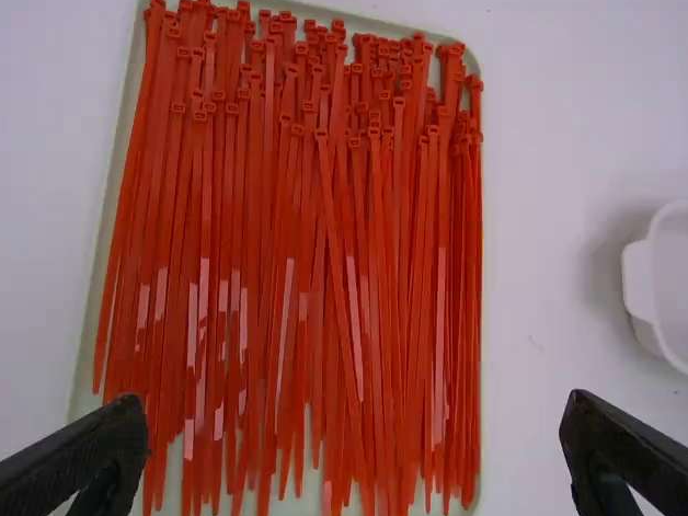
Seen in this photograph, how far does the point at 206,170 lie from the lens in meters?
0.285

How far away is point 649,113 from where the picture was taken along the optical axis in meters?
0.400

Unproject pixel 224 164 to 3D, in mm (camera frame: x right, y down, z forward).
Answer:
(-81, -63, 291)

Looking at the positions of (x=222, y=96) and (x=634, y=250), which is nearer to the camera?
(x=222, y=96)

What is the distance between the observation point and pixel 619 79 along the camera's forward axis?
15.71 inches

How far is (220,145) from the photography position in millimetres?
291

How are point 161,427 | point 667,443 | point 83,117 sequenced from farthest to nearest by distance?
point 83,117 > point 161,427 > point 667,443

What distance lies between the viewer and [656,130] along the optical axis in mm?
398

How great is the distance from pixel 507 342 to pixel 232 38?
0.302m

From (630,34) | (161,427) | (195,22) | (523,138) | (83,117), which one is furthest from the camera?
(630,34)

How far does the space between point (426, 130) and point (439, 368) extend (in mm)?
175

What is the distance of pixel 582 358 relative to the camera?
0.337 meters

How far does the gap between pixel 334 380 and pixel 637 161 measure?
1.120 ft

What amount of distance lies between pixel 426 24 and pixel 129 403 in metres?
0.371

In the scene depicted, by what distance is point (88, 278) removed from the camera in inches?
10.23

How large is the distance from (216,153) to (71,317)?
0.135 meters

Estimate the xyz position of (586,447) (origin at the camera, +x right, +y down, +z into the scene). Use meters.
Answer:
(0.049, 0.038, 0.084)

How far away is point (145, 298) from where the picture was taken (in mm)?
265

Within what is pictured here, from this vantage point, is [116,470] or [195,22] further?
[195,22]

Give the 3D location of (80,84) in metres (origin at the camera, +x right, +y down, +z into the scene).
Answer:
(-0.173, -0.114, 0.283)

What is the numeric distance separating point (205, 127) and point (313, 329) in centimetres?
15.4

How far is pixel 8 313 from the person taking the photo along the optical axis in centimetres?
25.1
